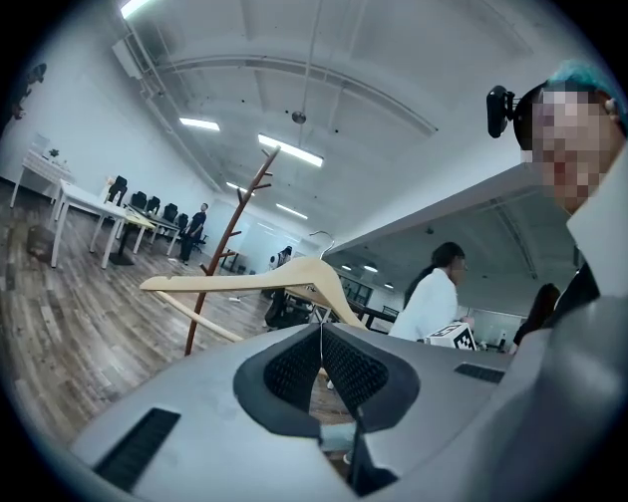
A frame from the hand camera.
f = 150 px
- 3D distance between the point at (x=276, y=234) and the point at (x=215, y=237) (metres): 2.50
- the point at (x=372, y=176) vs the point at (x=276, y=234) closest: point at (x=372, y=176)
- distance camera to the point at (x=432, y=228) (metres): 2.70
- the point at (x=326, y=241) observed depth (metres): 5.74
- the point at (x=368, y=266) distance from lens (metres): 5.28
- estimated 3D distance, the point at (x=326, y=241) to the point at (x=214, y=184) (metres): 4.92
